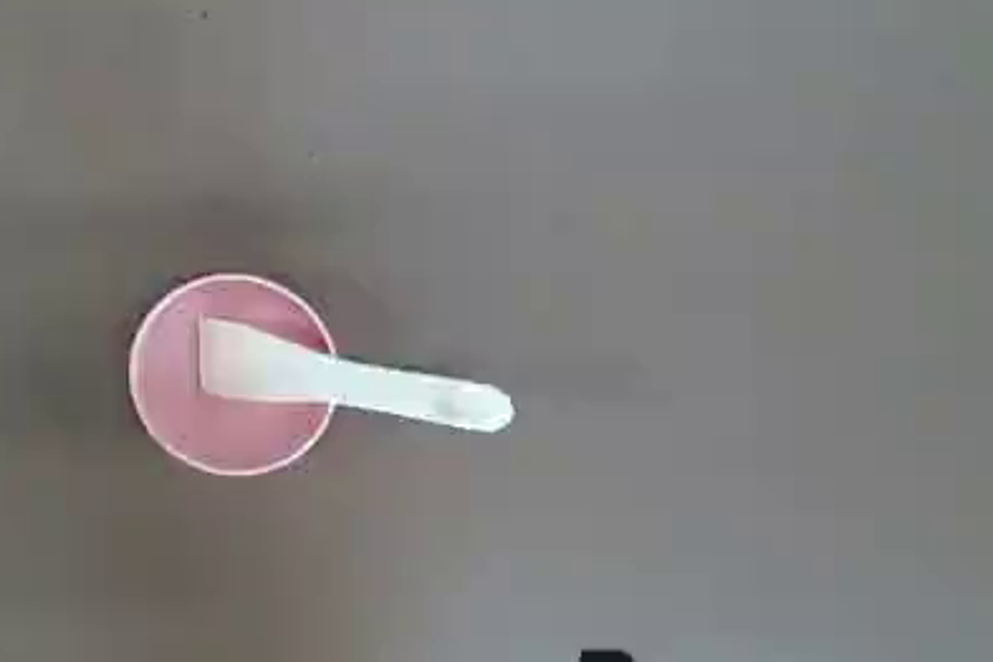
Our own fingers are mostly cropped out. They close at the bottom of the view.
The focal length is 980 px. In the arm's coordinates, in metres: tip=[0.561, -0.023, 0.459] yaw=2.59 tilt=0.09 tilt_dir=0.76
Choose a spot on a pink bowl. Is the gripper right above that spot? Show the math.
Pink bowl: at (223, 438)
Where the gripper would land: (356, 258)
Offset right in the image ~ -0.081 m
Offset up in the image ~ -0.103 m
Image right, in the arm's axes = (cos(yaw), sin(yaw)) = (cos(2.59), sin(2.59)) = (-0.852, 0.524)
Image up, in the arm's axes = (-sin(yaw), cos(yaw)) = (-0.524, -0.852)
Move = offset right * image right + offset up * image up = -0.081 * (-0.852, 0.524) + (-0.103) * (-0.524, -0.852) = (0.123, 0.045) m
New position = tip + move = (0.561, -0.023) + (0.123, 0.045) = (0.684, 0.022) m
Length of the move = sqrt(0.123**2 + 0.045**2) = 0.131 m
Lined up (within 0.02 m)? 0.131 >= 0.02, so no
